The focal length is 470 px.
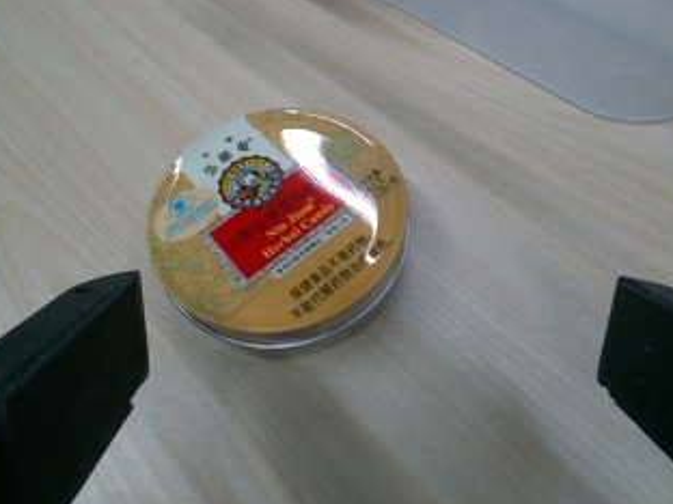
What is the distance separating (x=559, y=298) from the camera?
0.13 metres

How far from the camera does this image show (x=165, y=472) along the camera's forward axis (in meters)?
0.12

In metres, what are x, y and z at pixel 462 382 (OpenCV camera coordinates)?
(0.033, 0.034, 0.123)

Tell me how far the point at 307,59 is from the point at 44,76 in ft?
0.36

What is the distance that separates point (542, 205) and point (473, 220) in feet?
0.07

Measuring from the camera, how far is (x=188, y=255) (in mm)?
118

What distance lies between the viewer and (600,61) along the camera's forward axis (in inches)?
6.75

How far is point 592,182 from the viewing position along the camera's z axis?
0.15m

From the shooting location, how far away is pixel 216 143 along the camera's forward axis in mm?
135

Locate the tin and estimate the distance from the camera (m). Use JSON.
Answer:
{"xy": [281, 222], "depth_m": 0.121}

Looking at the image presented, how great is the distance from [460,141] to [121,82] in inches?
5.24

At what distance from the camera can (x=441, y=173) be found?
0.15 m

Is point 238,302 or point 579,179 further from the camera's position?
point 579,179

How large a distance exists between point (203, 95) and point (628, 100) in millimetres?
152

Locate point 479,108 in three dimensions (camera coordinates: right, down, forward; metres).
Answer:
(0.050, -0.050, 0.165)

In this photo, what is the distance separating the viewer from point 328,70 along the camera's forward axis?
0.18 metres

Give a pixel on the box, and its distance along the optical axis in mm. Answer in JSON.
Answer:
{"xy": [605, 46], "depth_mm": 175}

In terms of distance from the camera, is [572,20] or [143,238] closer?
[143,238]

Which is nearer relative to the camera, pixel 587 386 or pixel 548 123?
pixel 587 386
